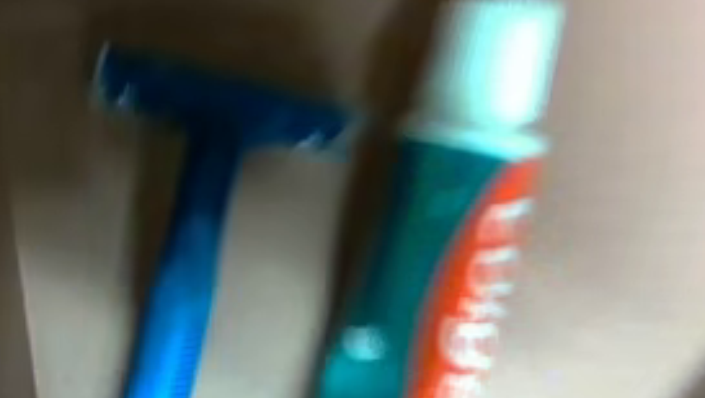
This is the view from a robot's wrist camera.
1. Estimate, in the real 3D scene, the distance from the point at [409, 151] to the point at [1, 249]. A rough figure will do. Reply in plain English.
It comes to 7 centimeters.
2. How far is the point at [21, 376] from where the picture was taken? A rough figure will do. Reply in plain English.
I'd say 14 centimeters.
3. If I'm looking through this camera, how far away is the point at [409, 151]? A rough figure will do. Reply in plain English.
14 centimeters from the camera.
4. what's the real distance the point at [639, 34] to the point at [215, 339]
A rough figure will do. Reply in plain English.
Roughly 9 centimeters.
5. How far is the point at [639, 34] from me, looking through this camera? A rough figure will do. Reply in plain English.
Looks like 15 centimeters.
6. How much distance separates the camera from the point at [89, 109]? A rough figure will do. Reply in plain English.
It's about 14 centimeters away.
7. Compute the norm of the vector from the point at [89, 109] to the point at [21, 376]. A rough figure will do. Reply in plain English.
Straight line: 5 centimeters.
